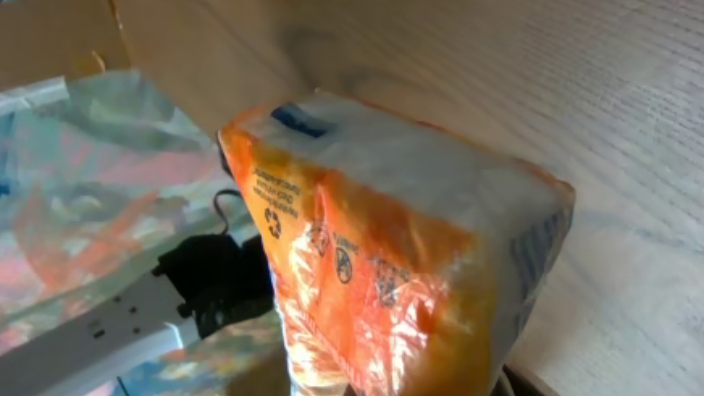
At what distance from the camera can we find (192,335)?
0.49 m

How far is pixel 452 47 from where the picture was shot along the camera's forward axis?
0.33m

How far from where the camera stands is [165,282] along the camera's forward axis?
495 millimetres

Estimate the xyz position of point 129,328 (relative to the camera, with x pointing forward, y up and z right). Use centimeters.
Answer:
(46.5, -11.1, -18.6)

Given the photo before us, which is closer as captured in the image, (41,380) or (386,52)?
(386,52)

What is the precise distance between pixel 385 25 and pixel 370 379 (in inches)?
13.06

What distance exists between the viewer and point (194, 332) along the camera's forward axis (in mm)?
486

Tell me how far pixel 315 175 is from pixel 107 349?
44.1 cm

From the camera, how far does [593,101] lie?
0.858 feet

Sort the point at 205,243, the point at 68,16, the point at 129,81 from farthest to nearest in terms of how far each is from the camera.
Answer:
the point at 129,81, the point at 68,16, the point at 205,243

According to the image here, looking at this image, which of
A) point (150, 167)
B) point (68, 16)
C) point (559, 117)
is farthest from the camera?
point (150, 167)

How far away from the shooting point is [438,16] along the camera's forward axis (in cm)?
32.4

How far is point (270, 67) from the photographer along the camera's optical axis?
53.2 centimetres

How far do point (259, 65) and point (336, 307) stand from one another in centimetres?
50.6

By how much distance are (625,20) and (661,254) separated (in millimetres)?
125

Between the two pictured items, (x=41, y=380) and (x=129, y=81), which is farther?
(x=129, y=81)

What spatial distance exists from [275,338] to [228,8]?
3.916 feet

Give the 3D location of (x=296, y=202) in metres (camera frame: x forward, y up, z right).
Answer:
(0.080, -0.001, -0.008)

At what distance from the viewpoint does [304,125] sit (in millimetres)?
90

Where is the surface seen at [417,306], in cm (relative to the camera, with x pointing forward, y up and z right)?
(6.4, -1.3, 0.8)

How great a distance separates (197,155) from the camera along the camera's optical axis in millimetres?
1145

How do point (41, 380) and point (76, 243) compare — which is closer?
point (41, 380)

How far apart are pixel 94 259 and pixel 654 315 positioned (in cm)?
106.7
